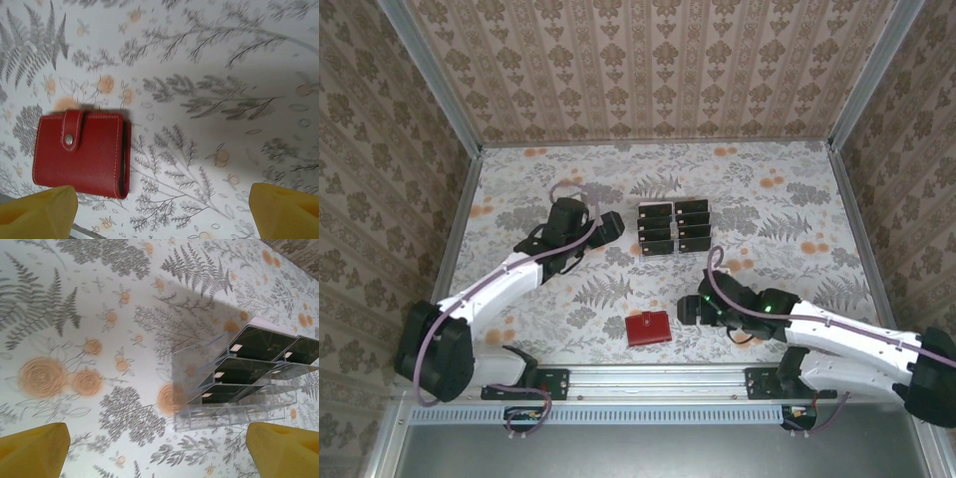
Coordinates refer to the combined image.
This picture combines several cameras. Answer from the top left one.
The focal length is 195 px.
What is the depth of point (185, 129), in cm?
16.4
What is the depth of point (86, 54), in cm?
19.9
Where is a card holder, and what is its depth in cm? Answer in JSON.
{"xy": [82, 154], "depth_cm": 18.0}
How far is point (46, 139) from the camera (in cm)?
19.9
